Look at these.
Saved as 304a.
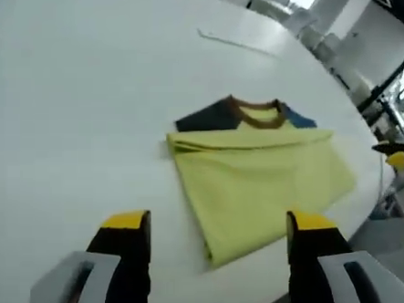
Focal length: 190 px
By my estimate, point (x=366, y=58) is 113.4 inches from the camera.
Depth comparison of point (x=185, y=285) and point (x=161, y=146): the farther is point (x=161, y=146).
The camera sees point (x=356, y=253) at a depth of 2.0 inches.
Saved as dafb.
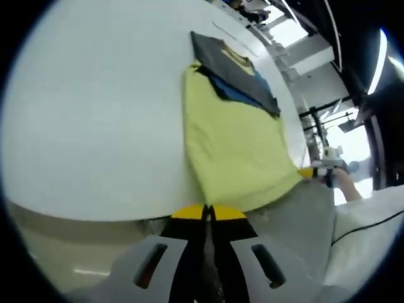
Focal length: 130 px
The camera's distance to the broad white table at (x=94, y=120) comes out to 3.8 inches.
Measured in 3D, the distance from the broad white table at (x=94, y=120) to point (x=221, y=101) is 7.5 inches.
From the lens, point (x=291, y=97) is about 30.2 inches away.
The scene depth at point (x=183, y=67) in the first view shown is 13.4 inches.
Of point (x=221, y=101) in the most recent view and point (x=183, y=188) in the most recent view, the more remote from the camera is point (x=221, y=101) in the most recent view.
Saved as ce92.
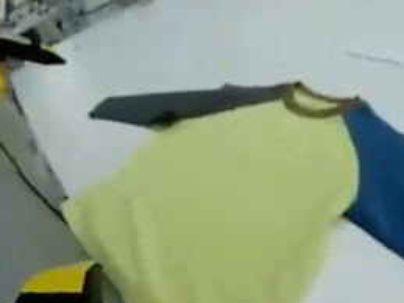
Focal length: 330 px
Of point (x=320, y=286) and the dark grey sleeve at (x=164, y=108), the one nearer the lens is point (x=320, y=286).
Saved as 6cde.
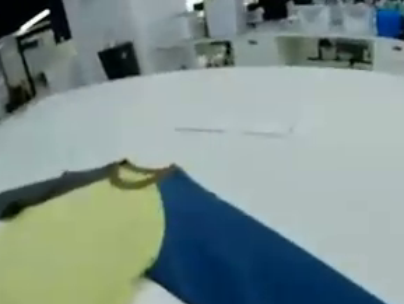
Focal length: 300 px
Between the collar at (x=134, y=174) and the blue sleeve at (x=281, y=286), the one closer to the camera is the blue sleeve.
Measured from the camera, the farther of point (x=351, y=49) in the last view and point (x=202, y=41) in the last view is point (x=351, y=49) in the last view.
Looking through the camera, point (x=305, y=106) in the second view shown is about 69.4 inches away.
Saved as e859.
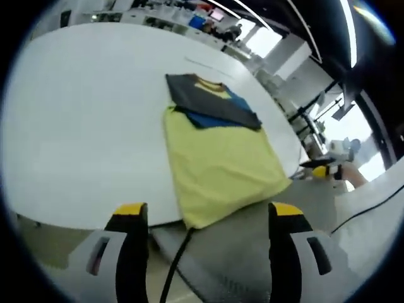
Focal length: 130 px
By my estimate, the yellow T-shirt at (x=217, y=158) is 10.5 inches from the camera.
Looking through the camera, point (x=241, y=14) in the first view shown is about 30.3 inches away.
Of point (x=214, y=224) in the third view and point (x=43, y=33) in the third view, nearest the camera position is point (x=214, y=224) in the third view.
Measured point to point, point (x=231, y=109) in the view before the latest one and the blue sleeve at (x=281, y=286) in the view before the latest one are 20.4 inches apart.
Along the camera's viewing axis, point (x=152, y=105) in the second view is 5.6 inches out.
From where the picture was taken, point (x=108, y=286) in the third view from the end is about 14.4 inches away.
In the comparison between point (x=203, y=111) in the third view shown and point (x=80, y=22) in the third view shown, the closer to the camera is point (x=203, y=111) in the third view shown.
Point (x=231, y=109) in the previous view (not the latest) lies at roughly 28.2 inches from the camera.
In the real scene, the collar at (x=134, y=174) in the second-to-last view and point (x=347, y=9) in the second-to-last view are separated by 89.3 inches, point to point.
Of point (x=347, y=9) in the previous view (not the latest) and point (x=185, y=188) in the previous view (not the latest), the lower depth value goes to point (x=185, y=188) in the previous view (not the latest).
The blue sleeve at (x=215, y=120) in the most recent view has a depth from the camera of 13.0 inches.
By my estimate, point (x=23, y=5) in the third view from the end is 185.2 inches from the camera.
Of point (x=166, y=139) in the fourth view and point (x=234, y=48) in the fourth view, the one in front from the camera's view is point (x=166, y=139) in the fourth view.
